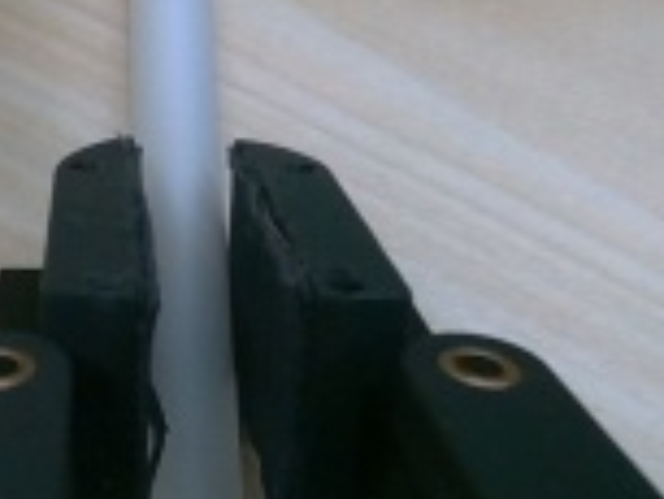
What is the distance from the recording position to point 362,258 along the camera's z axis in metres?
0.080

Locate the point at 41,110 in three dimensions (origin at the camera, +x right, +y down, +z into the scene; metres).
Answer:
(-0.038, -0.018, 0.119)

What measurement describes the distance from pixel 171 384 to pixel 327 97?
0.054 m

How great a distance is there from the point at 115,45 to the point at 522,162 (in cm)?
5.5

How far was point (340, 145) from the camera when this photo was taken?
126mm

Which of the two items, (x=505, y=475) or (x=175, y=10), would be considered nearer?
(x=505, y=475)

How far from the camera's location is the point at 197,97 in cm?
10.4

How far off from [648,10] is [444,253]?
5.1cm

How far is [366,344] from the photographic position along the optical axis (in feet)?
0.250

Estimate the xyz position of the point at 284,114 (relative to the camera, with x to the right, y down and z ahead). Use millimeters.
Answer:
(-6, -18, 125)

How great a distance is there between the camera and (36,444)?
6.0 centimetres

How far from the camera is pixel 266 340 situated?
0.274 feet

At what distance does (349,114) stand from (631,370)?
0.045m

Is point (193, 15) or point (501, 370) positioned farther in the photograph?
point (193, 15)

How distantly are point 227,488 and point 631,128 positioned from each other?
79mm

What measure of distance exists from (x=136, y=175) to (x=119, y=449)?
2.7cm

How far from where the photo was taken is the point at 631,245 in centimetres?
12.8

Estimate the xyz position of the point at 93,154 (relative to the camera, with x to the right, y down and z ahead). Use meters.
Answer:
(-0.024, -0.009, 0.093)

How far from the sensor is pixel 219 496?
0.277 ft

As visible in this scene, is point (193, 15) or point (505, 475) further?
point (193, 15)

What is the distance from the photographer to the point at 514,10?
14.1cm
